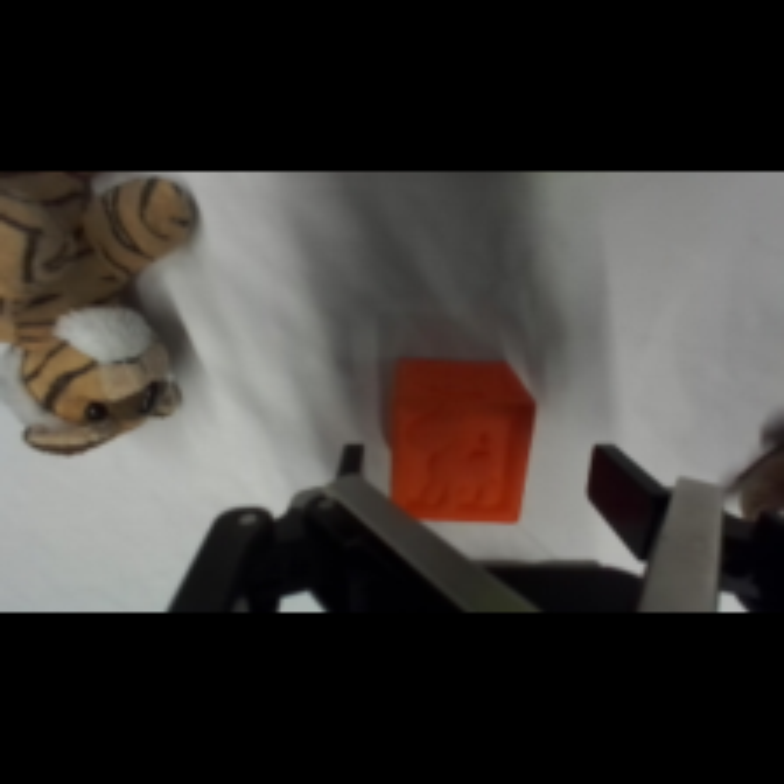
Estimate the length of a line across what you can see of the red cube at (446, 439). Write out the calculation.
True size ≈ 5.6 cm
Opposite edges: (390, 439), (530, 439)
Size in the image = 530 - 390 = 140 px
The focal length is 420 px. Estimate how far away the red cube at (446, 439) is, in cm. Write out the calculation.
Depth = focal length · true size / size in the image = 420 · 5.6 / 140 = 16.8 cm
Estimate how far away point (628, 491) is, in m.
0.124
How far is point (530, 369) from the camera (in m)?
0.205
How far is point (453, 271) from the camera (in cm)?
19.1
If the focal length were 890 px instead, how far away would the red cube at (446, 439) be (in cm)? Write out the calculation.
Depth = focal length · true size / size in the image = 890 · 5.6 / 140 = 35.6 cm
